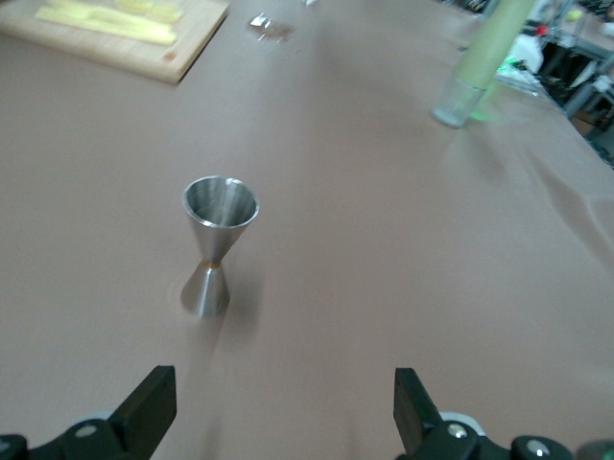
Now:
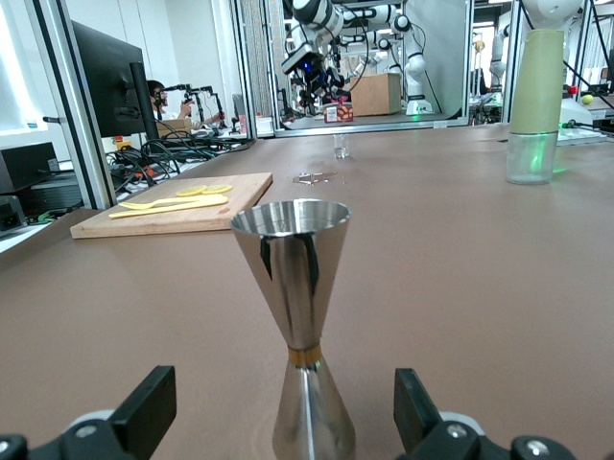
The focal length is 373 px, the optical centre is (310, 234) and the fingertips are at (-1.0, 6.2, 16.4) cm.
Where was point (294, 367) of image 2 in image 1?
[202, 269]
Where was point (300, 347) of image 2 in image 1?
[211, 260]
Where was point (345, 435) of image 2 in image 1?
[224, 301]
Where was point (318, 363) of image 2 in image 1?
[217, 269]
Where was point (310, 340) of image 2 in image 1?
[216, 259]
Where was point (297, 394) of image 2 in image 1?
[202, 279]
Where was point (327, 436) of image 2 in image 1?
[213, 303]
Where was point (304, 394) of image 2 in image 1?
[205, 283]
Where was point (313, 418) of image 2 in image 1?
[207, 295]
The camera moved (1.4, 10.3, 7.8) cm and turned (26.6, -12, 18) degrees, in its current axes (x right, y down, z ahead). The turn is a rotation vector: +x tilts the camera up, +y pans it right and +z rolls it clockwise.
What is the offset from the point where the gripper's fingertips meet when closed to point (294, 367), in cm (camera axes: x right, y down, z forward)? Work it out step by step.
Same point in image 1: (202, 269)
Lens distortion: small
With the camera's turn undone = (202, 269) rotated by (-26.6, 12, -18) degrees = (319, 485)
Shift in y = 485 - 367 = 118 px
Pixels from centre = 485 - 234 = 251 px
Depth = (focal length · move down - pixels from centre · move ahead) / shift = (373 · 10.3 - 251 · 7.8) / 118 = (3841.9 - 1957.8) / 118 = 1884.1 / 118 = 16.0 cm
Right of the camera = (x - centre x) · depth / focal length = (294 - 310) · 16.0 / 373 = -0.7 cm
Down from the camera = (y - centre y) · depth / focal length = (367 - 234) · 16.0 / 373 = 5.7 cm
Offset = (right, down, depth) - fingertips = (-0.7, 5.7, 16.0) - (-1.0, 6.2, 16.4) = (0.3, -0.5, -0.4) cm
Would closing now pinch that exact spot? yes
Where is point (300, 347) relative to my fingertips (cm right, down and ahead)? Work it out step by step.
Same point in image 1: (211, 260)
Lens distortion: small
With the camera's turn undone = (211, 260) rotated by (-26.6, 12, -18) degrees = (326, 471)
Shift in y = 471 - 347 = 124 px
Pixels from centre = 471 - 234 = 237 px
Depth = (focal length · move down - pixels from centre · move ahead) / shift = (373 · 10.3 - 237 · 7.8) / 124 = (3841.9 - 1848.6) / 124 = 1993.3 / 124 = 16.1 cm
Right of the camera = (x - centre x) · depth / focal length = (300 - 310) · 16.1 / 373 = -0.4 cm
Down from the camera = (y - centre y) · depth / focal length = (347 - 234) · 16.1 / 373 = 4.9 cm
Offset = (right, down, depth) - fingertips = (-0.4, 4.9, 16.1) - (-1.0, 6.2, 16.4) = (0.6, -1.3, -0.3) cm
Would closing now pinch that exact spot? maybe
